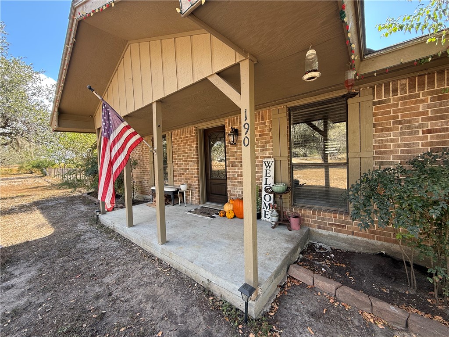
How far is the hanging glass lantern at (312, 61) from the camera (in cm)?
159.1
